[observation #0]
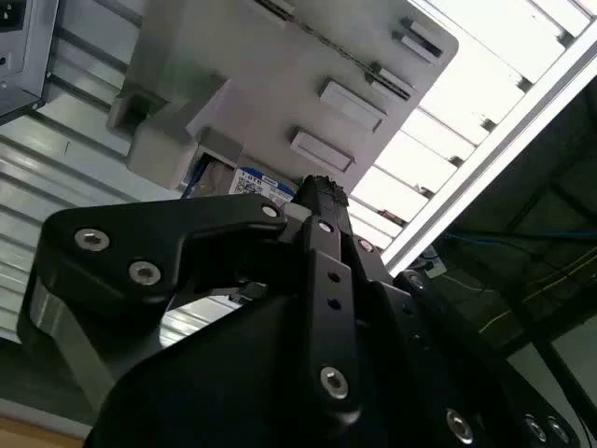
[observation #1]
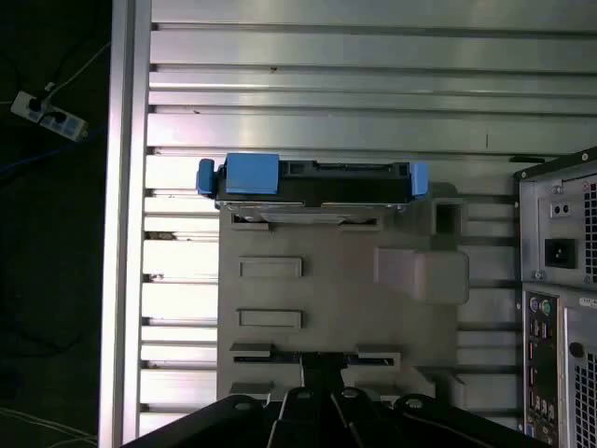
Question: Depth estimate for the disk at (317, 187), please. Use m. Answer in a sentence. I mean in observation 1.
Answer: The camera is separated from the disk at (317, 187) by 0.190 metres.

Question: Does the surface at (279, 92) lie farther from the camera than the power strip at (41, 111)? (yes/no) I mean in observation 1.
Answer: No.

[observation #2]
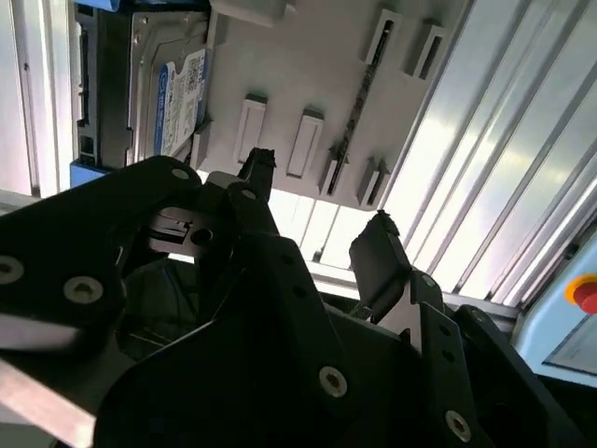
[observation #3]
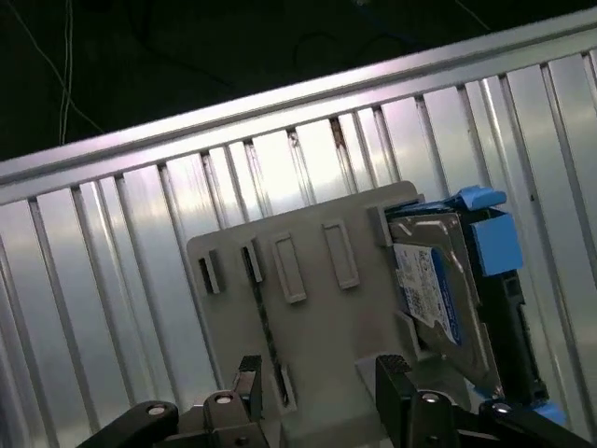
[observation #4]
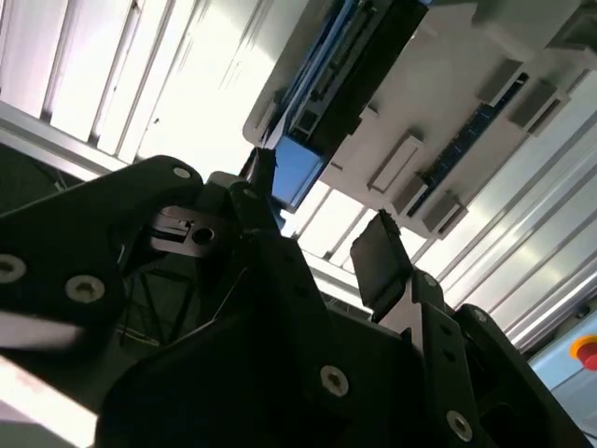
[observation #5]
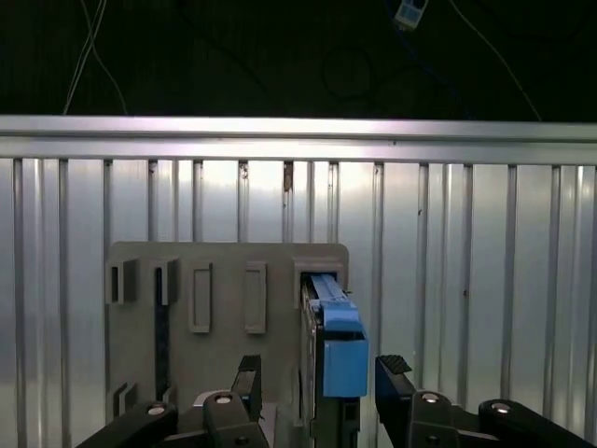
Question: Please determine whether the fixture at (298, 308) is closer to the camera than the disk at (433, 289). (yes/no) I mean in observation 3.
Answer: No.

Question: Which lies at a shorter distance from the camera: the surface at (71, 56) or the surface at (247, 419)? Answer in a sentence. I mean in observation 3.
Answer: Depth-wise, of the surface at (71, 56) and the surface at (247, 419), the nearer is the surface at (247, 419).

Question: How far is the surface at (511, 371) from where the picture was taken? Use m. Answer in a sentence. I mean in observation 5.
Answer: The surface at (511, 371) has a depth from the camera of 0.330 metres.

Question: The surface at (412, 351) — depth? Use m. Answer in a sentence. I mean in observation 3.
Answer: Along the camera's viewing axis, the surface at (412, 351) is 0.304 metres out.

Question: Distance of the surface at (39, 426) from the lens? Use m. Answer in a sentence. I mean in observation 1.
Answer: Along the camera's viewing axis, the surface at (39, 426) is 1.166 metres out.

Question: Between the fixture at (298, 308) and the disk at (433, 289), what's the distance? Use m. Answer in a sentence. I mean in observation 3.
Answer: Taking depth into account, the fixture at (298, 308) and the disk at (433, 289) are 0.129 metres apart.

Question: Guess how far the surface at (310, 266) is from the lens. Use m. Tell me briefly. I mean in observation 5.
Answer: The surface at (310, 266) is at a depth of 0.290 metres.

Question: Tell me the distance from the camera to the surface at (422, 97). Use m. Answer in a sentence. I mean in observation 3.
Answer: The distance from the camera to the surface at (422, 97) comes out to 0.338 metres.

